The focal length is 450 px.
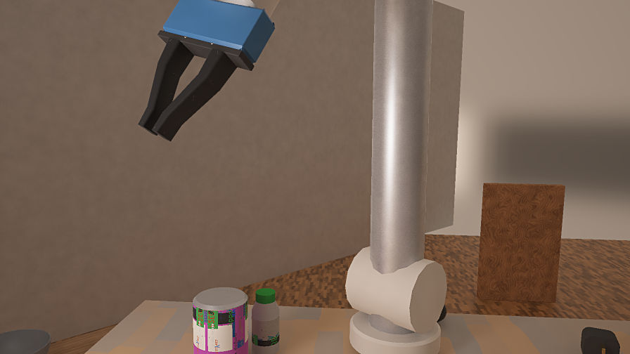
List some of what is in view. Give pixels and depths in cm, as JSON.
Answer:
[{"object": "bottle", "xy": [265, 322], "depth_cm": 66.5}]

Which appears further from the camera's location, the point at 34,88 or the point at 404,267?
the point at 34,88

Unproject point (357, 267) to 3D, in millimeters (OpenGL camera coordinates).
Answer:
(66, -142, -699)

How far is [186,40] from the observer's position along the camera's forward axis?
40.8cm

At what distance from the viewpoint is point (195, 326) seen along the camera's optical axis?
59.6 cm

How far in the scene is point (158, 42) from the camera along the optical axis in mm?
2716

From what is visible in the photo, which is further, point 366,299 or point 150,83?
point 150,83

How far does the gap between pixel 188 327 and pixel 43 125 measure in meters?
2.053

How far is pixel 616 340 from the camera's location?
0.649 meters

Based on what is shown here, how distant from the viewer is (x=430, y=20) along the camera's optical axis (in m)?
0.627

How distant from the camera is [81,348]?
1313 millimetres

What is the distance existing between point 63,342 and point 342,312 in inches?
38.82

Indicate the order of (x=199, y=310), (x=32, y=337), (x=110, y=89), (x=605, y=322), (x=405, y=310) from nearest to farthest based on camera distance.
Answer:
(x=199, y=310) → (x=405, y=310) → (x=605, y=322) → (x=32, y=337) → (x=110, y=89)

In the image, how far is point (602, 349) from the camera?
2.100 feet

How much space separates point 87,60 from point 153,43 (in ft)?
1.316

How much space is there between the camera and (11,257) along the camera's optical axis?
2.299 metres

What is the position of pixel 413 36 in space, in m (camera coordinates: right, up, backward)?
(0.135, 0.192, -0.612)
